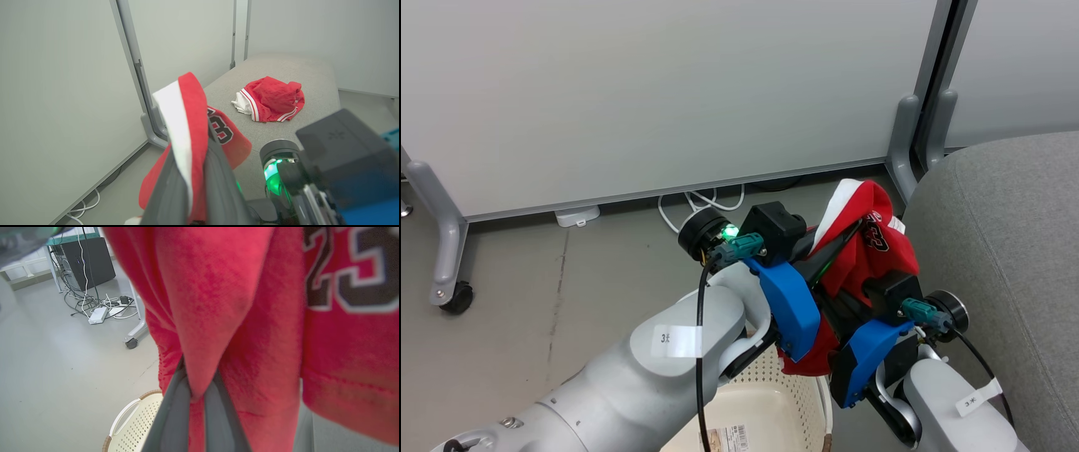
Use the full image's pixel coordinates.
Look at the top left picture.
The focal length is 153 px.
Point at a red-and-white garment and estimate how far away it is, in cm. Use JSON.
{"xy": [271, 99], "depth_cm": 44.9}
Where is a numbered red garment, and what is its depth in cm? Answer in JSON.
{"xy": [193, 102], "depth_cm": 8.1}
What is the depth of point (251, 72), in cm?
80.3
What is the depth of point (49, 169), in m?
0.490
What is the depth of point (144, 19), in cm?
67.5
